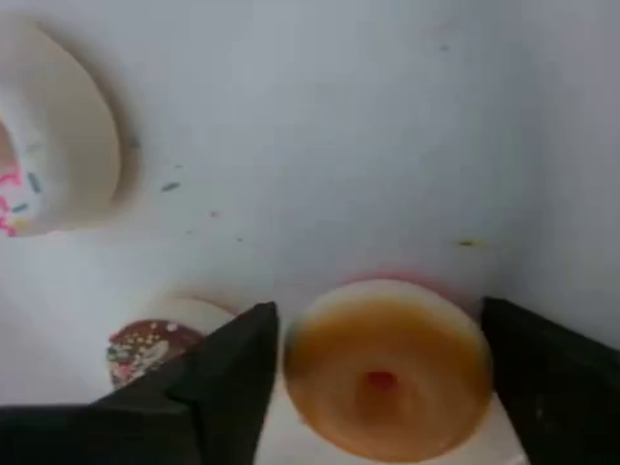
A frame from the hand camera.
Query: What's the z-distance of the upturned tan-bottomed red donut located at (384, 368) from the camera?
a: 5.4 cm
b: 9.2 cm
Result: b
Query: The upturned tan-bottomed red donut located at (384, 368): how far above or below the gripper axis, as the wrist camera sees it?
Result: down 0.4 cm
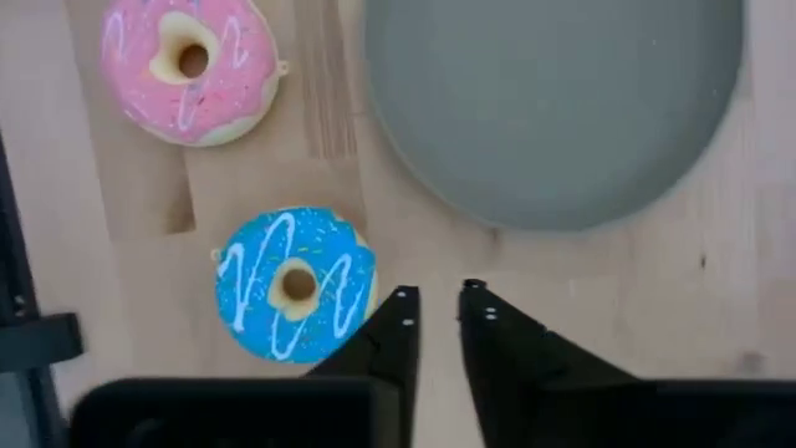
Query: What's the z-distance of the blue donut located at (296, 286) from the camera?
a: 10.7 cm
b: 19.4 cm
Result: b
